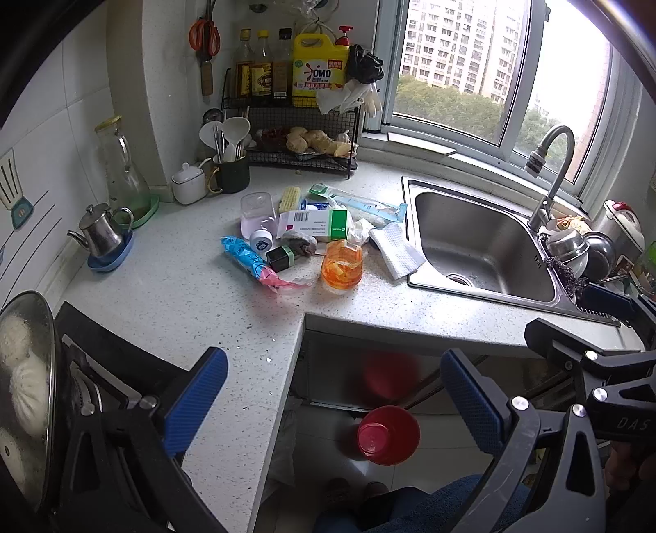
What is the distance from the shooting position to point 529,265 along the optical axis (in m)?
0.551

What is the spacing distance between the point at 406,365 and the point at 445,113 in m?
0.774

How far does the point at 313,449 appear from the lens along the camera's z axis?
0.799 meters

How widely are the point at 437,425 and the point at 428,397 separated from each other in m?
0.402

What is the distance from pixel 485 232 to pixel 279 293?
656 millimetres

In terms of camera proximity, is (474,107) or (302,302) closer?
(302,302)

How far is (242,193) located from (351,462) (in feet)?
3.279

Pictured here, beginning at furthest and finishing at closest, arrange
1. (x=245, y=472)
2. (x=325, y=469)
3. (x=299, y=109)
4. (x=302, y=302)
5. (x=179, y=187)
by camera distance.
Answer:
1. (x=325, y=469)
2. (x=299, y=109)
3. (x=179, y=187)
4. (x=302, y=302)
5. (x=245, y=472)

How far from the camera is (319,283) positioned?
0.388 m

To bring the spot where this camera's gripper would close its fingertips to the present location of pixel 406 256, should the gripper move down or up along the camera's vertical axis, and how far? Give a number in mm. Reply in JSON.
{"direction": "up", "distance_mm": 66}

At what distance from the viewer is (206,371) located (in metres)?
0.088

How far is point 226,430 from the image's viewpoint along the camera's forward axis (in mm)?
232

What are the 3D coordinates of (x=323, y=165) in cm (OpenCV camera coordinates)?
(-2.1, -28.2, 61.0)

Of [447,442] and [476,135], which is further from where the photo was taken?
[447,442]

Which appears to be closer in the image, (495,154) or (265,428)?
(265,428)

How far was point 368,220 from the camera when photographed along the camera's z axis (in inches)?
19.91

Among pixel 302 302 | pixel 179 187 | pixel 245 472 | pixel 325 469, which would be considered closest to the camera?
pixel 245 472

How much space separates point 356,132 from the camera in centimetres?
64.1

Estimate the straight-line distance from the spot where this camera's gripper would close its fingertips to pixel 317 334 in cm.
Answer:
27.3

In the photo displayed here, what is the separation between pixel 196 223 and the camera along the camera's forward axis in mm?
469

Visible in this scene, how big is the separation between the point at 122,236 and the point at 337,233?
0.452 metres

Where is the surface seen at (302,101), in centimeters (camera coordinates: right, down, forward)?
(-7.3, -43.9, 52.4)

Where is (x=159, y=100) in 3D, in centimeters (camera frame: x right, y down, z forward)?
(-38.4, -38.8, 35.4)

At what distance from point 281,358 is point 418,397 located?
0.548 meters

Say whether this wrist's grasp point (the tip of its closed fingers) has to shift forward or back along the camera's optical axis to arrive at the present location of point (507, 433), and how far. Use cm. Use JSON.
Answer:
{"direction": "back", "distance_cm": 7.8}

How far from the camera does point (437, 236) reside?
727mm

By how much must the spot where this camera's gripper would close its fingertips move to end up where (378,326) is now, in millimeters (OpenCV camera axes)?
(67, 40, 214)
